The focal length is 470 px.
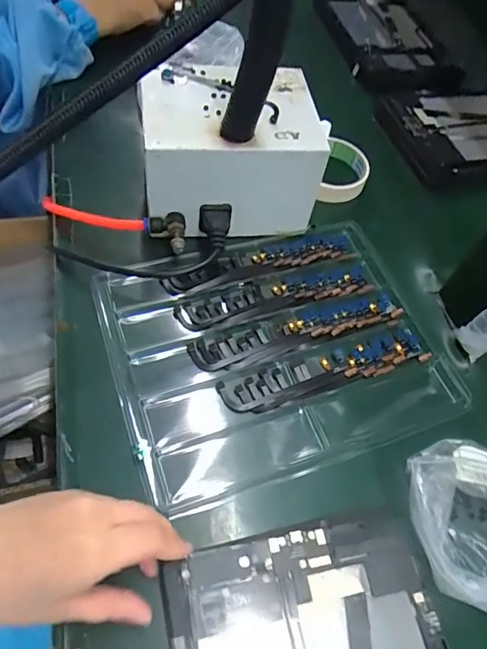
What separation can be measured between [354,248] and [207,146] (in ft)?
0.59

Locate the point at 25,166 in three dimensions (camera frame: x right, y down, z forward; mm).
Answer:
(-274, -199, 596)

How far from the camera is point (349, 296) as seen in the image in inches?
17.55

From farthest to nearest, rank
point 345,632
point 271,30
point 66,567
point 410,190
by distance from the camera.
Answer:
1. point 410,190
2. point 271,30
3. point 345,632
4. point 66,567

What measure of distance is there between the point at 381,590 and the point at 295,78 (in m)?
0.43

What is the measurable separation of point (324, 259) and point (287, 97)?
15.3cm

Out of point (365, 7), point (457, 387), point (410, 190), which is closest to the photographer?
point (457, 387)

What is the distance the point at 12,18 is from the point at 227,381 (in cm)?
50.4

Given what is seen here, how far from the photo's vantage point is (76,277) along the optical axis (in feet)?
1.38

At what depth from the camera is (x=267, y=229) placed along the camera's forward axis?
47.0 centimetres

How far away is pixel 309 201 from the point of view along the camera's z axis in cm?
45.4

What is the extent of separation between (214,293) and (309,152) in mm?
146

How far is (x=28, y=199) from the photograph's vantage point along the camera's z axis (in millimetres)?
664

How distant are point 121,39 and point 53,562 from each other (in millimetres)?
581

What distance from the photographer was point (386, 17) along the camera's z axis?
0.73m

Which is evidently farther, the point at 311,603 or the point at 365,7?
the point at 365,7

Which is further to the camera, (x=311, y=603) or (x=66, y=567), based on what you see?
(x=311, y=603)

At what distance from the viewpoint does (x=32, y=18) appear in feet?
1.76

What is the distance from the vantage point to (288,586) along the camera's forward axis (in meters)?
0.29

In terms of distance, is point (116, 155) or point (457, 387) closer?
point (457, 387)

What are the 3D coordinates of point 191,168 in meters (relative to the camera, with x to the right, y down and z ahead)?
(-0.044, -0.132, 0.401)

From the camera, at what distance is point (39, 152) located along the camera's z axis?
57.4cm

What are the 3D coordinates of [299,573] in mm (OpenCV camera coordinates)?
(35, 154, 294)
